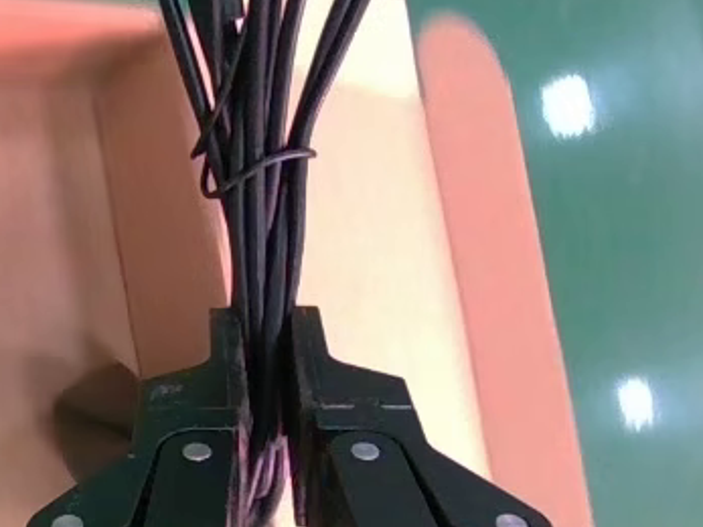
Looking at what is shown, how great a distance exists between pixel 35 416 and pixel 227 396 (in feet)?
0.614

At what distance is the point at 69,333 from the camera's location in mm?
303

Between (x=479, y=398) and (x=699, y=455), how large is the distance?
0.693ft

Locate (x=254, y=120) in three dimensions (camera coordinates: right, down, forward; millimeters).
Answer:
(-15, -22, 136)

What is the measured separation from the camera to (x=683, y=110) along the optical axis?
65.1cm

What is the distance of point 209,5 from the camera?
0.444 ft

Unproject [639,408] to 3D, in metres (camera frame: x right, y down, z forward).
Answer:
(0.165, 0.086, 0.543)

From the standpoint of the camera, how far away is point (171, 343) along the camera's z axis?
0.306 m

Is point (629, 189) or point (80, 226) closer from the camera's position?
point (80, 226)

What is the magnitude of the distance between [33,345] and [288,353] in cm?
17.7

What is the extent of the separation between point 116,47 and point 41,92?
35 mm

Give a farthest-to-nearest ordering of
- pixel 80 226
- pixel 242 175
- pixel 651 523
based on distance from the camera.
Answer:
pixel 651 523 → pixel 80 226 → pixel 242 175

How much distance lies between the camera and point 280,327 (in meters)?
0.148

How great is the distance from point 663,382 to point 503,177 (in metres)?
0.176

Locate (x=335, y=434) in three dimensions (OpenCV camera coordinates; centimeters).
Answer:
(-0.2, 2.3, 11.8)

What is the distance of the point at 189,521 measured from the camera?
96 millimetres

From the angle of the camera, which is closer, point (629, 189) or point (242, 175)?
point (242, 175)

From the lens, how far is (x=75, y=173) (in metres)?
0.318

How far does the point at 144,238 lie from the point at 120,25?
0.073 meters

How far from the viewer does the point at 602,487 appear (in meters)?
0.505

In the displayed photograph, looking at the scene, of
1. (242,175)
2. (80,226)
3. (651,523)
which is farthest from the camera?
(651,523)

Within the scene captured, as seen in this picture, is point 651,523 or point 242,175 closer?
point 242,175

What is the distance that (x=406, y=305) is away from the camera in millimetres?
410
